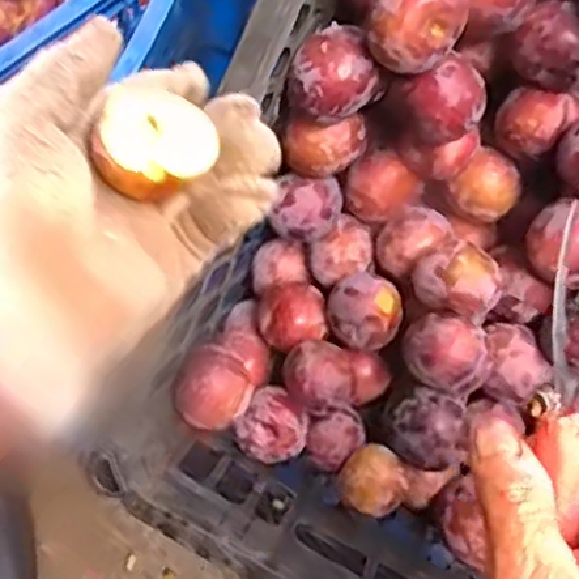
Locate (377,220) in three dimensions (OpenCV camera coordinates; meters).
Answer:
(0.057, -0.047, 0.534)

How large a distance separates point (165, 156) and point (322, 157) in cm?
19.3

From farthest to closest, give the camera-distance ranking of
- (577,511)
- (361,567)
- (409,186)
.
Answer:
(409,186)
(361,567)
(577,511)

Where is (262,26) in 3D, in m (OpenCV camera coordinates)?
(-0.013, -0.122, 0.361)

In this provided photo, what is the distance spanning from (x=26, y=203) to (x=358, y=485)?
0.319 m

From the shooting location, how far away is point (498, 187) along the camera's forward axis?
0.517 metres

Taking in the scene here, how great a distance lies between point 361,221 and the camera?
0.537 meters

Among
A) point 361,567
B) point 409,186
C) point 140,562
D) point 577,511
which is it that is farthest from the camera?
point 140,562

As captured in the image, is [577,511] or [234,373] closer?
[577,511]

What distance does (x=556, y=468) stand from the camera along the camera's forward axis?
0.996 feet

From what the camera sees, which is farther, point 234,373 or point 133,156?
point 234,373

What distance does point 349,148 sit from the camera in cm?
49.4

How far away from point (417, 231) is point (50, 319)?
0.301 meters

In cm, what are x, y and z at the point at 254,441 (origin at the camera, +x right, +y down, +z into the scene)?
(-2.4, 9.6, 51.4)

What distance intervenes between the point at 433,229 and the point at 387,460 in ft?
0.491

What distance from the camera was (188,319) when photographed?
0.492 meters

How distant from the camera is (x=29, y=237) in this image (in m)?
0.265

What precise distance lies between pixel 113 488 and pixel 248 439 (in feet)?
0.359

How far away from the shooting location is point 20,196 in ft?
0.857

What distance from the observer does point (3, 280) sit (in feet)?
0.865

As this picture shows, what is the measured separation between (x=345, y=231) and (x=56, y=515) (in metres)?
0.410

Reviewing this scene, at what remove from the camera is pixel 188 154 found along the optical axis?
31.4cm

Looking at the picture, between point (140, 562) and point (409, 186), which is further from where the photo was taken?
point (140, 562)
